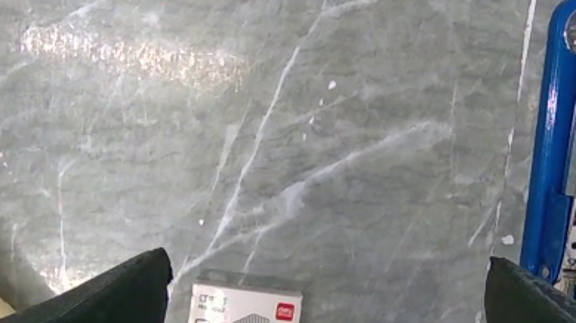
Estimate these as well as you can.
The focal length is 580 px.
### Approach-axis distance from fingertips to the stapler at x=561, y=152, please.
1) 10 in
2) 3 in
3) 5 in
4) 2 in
3) 5 in

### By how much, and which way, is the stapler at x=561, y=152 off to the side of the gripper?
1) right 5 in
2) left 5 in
1) right 5 in

